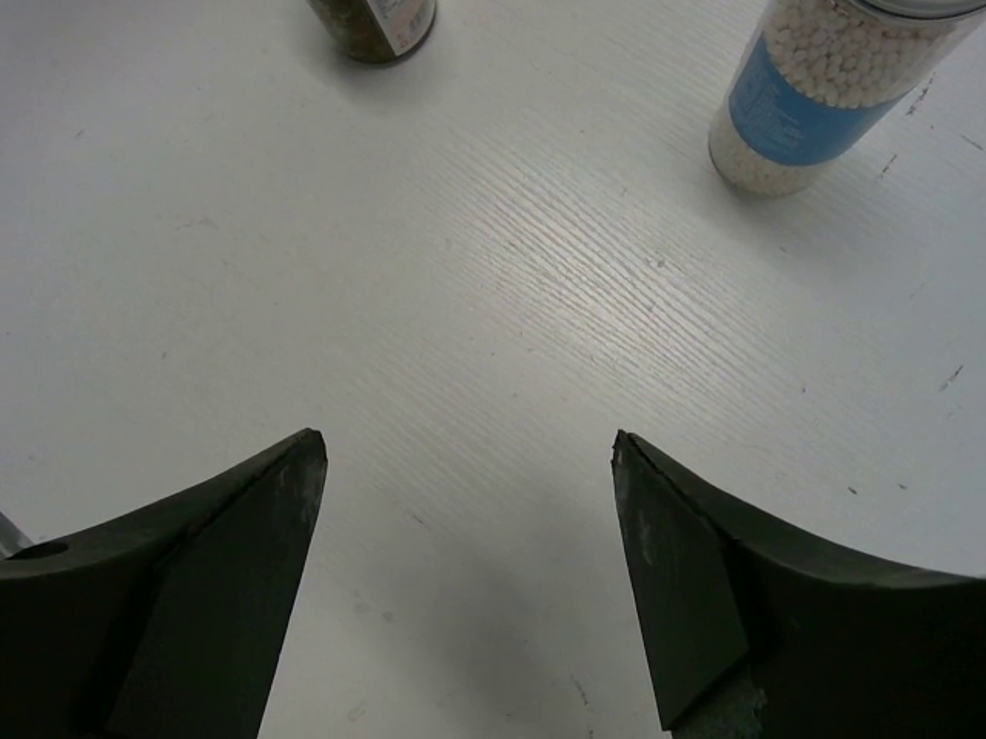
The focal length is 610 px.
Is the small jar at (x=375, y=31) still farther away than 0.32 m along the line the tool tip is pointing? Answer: No
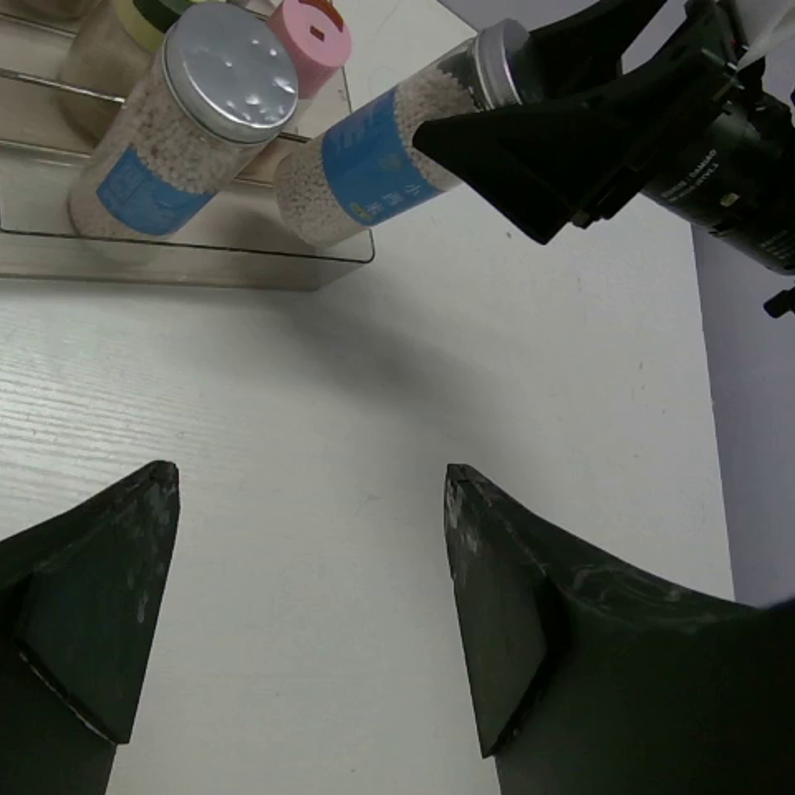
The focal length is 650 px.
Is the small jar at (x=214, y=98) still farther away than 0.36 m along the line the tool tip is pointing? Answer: No
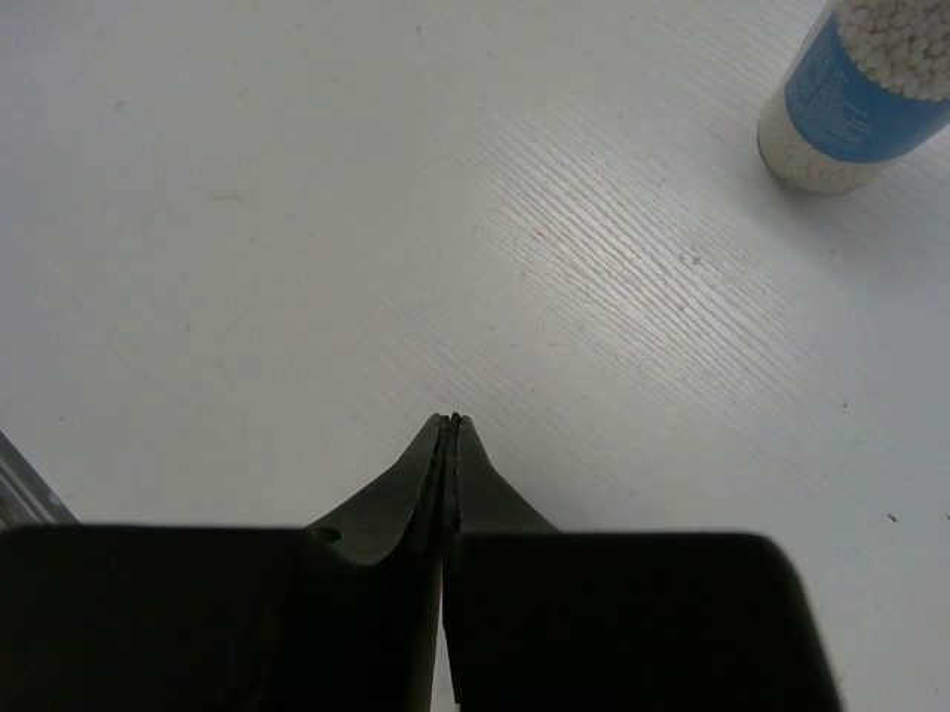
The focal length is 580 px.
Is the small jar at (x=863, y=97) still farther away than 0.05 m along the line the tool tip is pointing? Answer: Yes
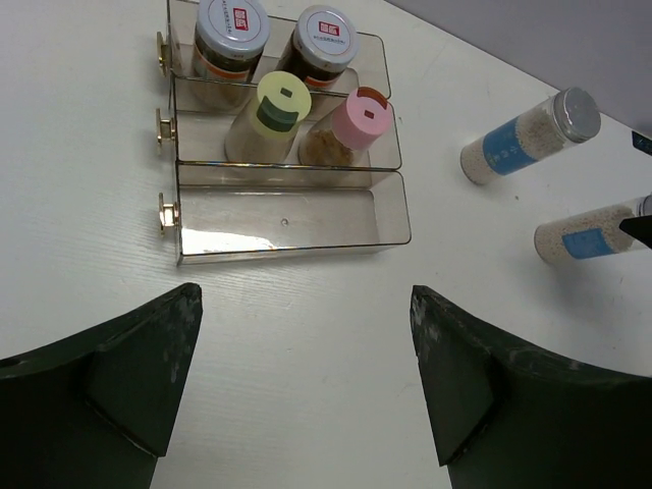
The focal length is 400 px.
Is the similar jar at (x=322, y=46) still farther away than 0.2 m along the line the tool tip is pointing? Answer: Yes
